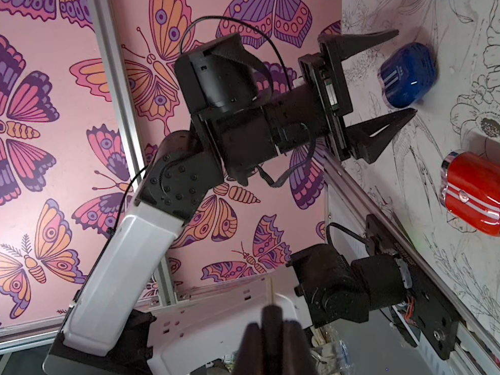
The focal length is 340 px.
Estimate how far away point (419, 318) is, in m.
0.432
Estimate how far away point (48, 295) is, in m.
0.750
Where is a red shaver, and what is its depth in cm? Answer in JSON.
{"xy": [484, 193], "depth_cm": 27.2}
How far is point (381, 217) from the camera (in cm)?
52.6
